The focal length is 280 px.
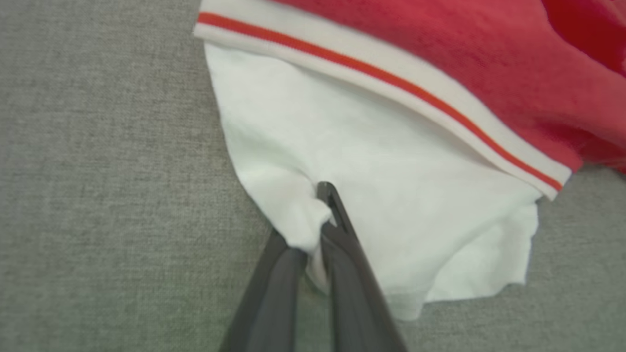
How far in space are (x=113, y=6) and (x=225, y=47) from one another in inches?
2.53

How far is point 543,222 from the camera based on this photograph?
0.122 metres

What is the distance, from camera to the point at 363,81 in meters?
0.102

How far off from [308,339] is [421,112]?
8.7 centimetres

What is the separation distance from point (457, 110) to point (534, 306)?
8.2 centimetres

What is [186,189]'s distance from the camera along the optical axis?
9.5 cm

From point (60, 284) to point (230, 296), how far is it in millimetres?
50

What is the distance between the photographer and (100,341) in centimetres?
7.7

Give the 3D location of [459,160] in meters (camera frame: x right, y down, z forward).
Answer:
(0.060, -0.006, 0.116)

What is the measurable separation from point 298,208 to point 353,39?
0.062 meters

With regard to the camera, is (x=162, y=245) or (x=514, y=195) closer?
(x=162, y=245)

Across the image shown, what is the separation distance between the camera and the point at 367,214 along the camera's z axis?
103 millimetres

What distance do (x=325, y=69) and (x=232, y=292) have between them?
3.21 inches

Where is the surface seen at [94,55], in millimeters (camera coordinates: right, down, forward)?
(-86, -47, 106)

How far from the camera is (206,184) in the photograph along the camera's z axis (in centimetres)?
9.7

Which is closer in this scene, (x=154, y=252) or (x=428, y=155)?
(x=154, y=252)

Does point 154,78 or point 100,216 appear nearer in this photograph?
point 100,216

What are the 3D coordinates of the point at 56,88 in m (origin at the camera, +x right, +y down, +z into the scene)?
(-0.094, -0.032, 0.098)

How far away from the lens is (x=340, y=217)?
88 millimetres

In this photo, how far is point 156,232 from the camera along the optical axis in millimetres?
89

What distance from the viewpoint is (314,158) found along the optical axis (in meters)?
0.105
